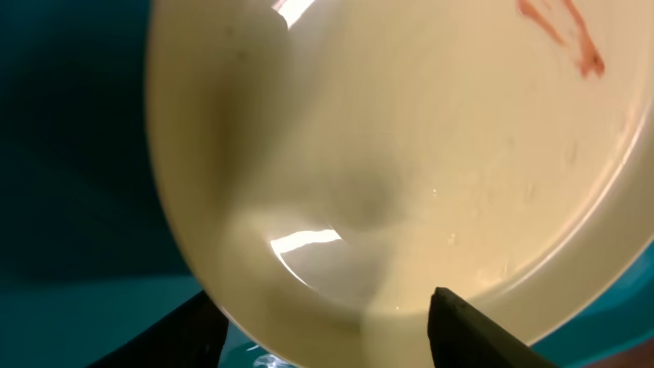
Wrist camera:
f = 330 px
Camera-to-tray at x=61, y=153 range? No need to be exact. It's about 78 millimetres away.
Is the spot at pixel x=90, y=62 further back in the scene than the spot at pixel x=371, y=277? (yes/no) No
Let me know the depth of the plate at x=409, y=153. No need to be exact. It's 106 millimetres away.
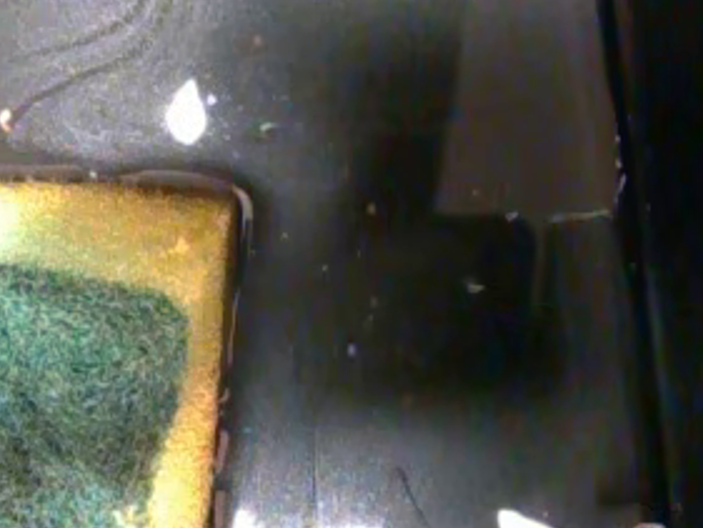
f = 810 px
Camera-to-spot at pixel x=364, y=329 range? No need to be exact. It's about 105 millimetres away.
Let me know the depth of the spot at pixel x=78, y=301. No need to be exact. It's 87 millimetres away.
